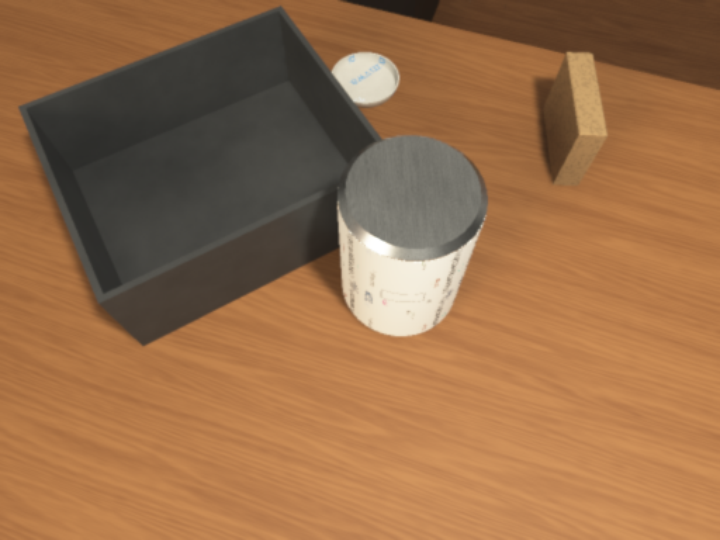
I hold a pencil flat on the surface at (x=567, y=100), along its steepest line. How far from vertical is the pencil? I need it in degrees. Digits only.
1

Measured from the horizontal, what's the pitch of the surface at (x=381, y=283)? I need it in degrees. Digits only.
90

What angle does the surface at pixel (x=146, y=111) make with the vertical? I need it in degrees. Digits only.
0

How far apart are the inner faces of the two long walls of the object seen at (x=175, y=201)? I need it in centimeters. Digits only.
14.6

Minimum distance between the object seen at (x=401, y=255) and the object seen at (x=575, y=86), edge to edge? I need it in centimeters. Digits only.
10.1

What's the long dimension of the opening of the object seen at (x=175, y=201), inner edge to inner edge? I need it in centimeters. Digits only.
17.5

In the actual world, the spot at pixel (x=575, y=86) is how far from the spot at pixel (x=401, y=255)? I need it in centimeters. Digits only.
20.5

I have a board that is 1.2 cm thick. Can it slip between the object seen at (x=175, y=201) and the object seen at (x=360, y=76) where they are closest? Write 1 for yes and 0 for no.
1

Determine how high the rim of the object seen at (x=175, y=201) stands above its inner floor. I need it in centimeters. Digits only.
6.4

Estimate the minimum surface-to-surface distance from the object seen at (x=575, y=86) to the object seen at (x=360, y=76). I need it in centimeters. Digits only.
11.4

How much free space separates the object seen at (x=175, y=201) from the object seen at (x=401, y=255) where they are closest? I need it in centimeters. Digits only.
0.7

